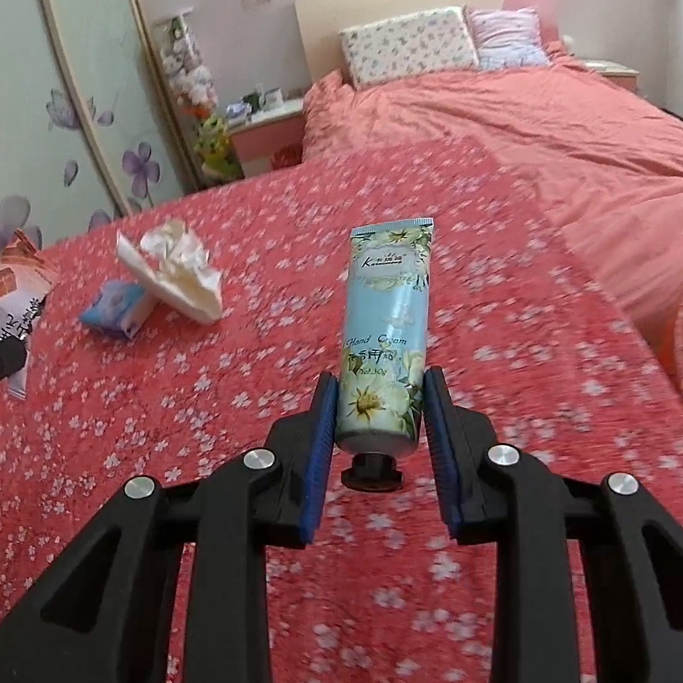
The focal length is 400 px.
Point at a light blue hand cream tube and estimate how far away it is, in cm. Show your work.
Pixel: (388, 327)
Edge pixels: (342, 351), (425, 357)
Apparent size = sqrt((425 - 342)^2 + (357 - 351)^2) = 83 px
Real size: about 2.5 cm
Distance = focal length * real size / apparent size = 400 * 2.5 / 83 = 12.0 cm
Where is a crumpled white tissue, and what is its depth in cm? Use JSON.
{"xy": [175, 270], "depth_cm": 25.9}
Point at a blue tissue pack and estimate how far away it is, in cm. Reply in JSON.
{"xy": [117, 307], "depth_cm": 27.0}
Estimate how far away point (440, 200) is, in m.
0.34
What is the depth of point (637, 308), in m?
0.53
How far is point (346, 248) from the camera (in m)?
0.31
